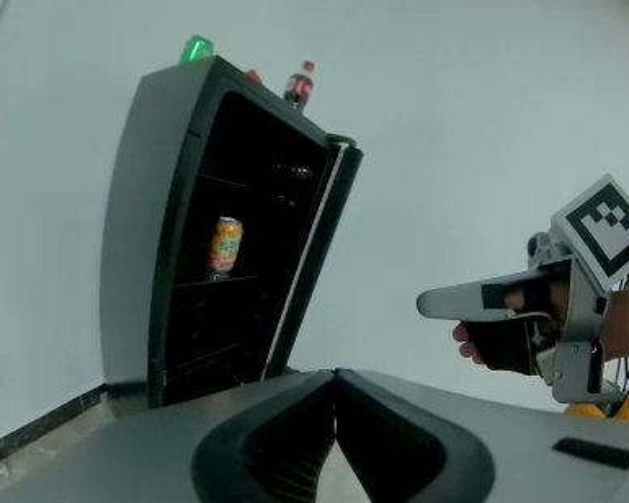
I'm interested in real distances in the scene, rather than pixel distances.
From the spot at [348, 35] to the spot at [409, 258] it is 40 in.
The distance between the camera and the spot at [348, 35] comes out to 34 in.
The estimated depth of the spot at [368, 188] from the camera is 37 in.
The actual distance between the spot at [294, 206] and the spot at [224, 74] is close to 15 in.
Straight-line distance, the spot at [131, 139] to the spot at [345, 358]: 43 in.
Comparing how far the spot at [294, 206] and the spot at [409, 258] are from the camera, the farther is the spot at [409, 258].
The camera sees the spot at [345, 358] at a depth of 42 in.
